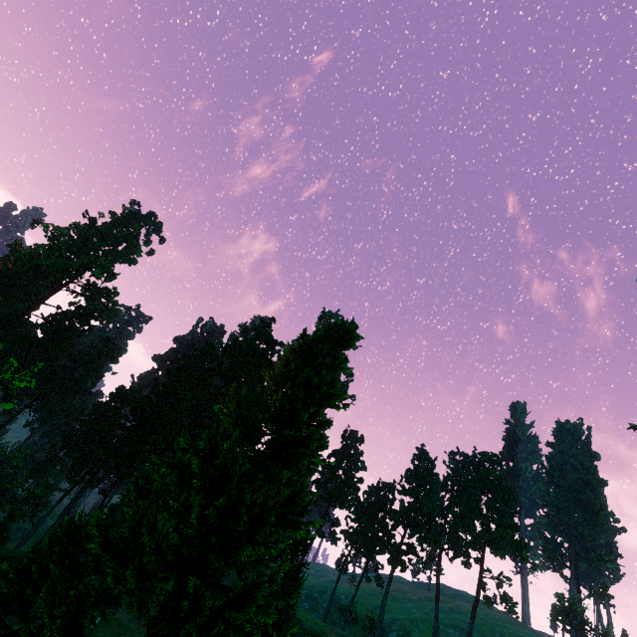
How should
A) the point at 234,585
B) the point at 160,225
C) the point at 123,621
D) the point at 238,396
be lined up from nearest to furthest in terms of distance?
1. the point at 238,396
2. the point at 123,621
3. the point at 234,585
4. the point at 160,225

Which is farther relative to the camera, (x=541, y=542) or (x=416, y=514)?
(x=541, y=542)

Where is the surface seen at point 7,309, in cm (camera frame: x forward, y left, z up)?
(5959, 5820, 177)

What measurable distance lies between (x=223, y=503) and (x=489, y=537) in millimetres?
61885

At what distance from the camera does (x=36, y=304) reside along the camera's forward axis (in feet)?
180

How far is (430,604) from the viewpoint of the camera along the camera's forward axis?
231 ft

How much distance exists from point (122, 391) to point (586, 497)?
328ft

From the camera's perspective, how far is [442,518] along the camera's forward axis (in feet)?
187

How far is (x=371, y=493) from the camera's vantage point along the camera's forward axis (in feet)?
220

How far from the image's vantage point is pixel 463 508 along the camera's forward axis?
186 ft

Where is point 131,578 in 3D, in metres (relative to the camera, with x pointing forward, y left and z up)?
(8.85, 5.19, -7.23)

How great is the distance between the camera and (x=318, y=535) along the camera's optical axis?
192ft

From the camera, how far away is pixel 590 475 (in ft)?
241

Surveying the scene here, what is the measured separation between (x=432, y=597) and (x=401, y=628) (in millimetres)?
22704

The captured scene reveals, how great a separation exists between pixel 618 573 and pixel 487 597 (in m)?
52.1

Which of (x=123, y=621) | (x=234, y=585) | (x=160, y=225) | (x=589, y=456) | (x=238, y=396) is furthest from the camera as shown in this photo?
(x=589, y=456)

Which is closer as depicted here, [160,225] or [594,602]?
[160,225]

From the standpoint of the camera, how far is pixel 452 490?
6366cm

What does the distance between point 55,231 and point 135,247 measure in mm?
12426

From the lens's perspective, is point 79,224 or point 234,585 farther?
point 79,224

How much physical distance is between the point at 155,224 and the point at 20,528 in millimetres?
58882

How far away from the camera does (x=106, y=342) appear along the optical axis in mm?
58375

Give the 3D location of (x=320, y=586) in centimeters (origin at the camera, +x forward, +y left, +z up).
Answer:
(6856, -54, -5774)
